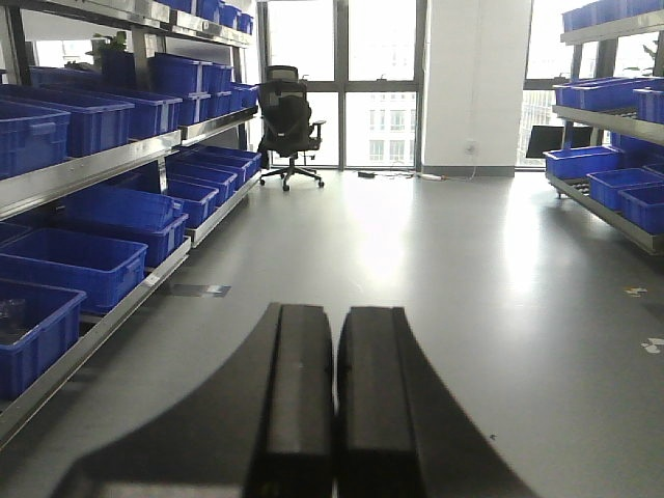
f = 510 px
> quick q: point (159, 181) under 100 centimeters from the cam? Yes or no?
no
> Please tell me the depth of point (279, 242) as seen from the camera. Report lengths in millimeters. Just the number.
3079
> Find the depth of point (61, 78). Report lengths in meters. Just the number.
2.547
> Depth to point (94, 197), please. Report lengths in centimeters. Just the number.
208.9
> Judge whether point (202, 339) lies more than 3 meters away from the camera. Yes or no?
no
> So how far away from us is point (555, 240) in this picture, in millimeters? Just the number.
3062
